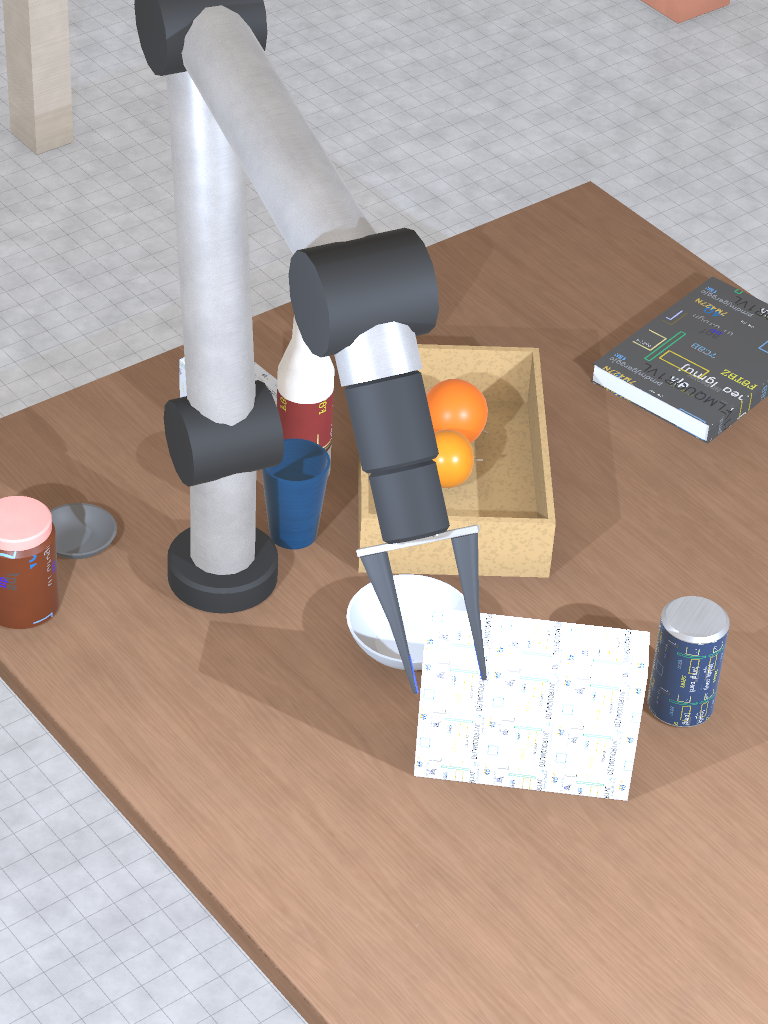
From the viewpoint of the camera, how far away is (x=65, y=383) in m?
4.32

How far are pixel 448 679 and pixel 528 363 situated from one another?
23.64 inches

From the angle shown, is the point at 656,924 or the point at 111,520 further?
the point at 111,520

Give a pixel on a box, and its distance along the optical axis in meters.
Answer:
(531, 704), 2.270 meters

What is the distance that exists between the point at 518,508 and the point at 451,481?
7.9cm

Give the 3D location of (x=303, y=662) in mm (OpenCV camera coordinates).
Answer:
(-81, 151, 2461)

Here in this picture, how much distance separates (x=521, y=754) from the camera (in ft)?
7.59

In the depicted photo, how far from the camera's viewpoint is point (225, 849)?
2270 millimetres

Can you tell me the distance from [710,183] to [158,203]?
3.611 ft

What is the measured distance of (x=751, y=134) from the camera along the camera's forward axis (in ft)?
16.58

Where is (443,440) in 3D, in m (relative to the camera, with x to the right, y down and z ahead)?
(0.064, -0.077, 2.636)

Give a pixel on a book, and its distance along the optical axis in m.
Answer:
(695, 361), 2.829 m

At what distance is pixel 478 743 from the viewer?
7.582 feet

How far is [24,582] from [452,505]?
48.9 cm

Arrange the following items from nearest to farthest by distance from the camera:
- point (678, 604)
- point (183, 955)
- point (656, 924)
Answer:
point (656, 924) < point (678, 604) < point (183, 955)

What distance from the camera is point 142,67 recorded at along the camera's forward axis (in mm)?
5142

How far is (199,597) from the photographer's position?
8.188 feet

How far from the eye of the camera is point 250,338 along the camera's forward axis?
2.35m

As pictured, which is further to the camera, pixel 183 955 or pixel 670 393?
pixel 183 955
